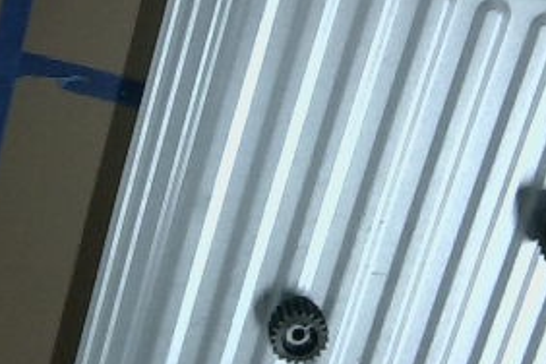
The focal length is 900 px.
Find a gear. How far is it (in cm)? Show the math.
Position in the image: (297, 322)
Edges: (275, 309), (319, 353)
Span in the image = √((319 − 275)² + (353 − 309)²) = 62 px
True span ≈ 2.2 cm
Depth = focal length × true span / span in the image = 900 × 2.2 / 62 = 31.9 cm
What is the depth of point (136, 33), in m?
0.31
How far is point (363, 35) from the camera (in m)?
0.31
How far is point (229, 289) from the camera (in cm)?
33.0
